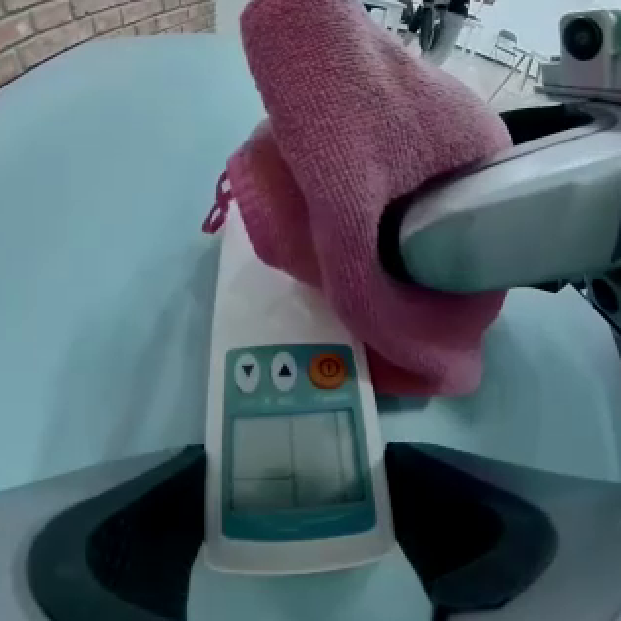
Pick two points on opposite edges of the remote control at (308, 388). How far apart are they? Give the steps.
Real size ≈ 5.2 cm
Edges: (209, 388), (372, 388)
Apparent size = 372 − 209 = 163 px
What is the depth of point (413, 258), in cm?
6.6
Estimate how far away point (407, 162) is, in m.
0.062
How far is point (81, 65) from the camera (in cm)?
34.3
